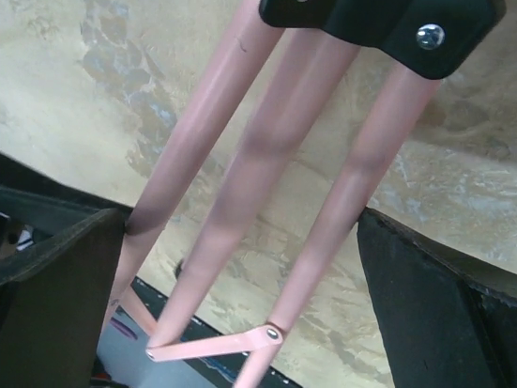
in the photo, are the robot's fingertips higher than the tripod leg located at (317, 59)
No.
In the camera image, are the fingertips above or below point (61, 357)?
Above.
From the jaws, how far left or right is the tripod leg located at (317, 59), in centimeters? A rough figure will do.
Right: 2 cm.
